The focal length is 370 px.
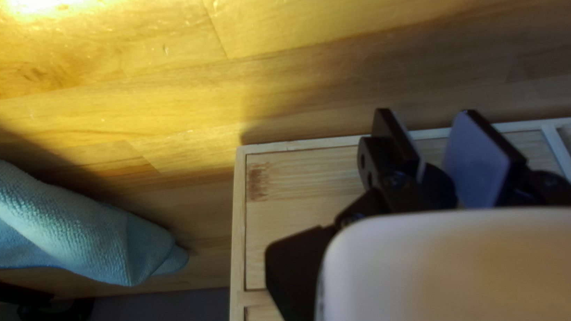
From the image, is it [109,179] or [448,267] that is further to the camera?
[109,179]

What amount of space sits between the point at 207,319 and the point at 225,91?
1.697ft

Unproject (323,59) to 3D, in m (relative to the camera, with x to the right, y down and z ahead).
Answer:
(0.016, -0.043, 0.153)

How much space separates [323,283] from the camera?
0.070 metres

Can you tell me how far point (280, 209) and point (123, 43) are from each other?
0.330 feet

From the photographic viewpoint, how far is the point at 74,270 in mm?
262

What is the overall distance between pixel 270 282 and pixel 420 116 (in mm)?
136

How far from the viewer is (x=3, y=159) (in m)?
0.210

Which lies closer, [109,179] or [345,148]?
[345,148]

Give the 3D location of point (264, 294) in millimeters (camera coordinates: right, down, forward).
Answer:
(-9, 57, 159)

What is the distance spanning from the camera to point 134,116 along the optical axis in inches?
7.11

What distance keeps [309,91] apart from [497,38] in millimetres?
79

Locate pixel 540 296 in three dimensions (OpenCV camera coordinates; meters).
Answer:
(0.042, 0.022, 0.063)

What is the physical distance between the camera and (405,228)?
7.6 centimetres

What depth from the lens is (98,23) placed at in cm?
13.1

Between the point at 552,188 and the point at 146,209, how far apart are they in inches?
10.18

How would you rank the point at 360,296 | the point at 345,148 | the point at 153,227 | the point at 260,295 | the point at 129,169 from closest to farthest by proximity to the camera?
1. the point at 360,296
2. the point at 260,295
3. the point at 345,148
4. the point at 129,169
5. the point at 153,227

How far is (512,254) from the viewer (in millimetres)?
70

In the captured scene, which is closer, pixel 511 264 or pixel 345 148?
pixel 511 264

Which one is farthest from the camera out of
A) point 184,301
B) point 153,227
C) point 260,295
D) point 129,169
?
point 184,301

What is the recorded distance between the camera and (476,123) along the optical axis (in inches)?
5.38

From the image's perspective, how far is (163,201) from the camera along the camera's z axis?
275 millimetres

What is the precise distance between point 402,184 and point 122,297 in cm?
63.4
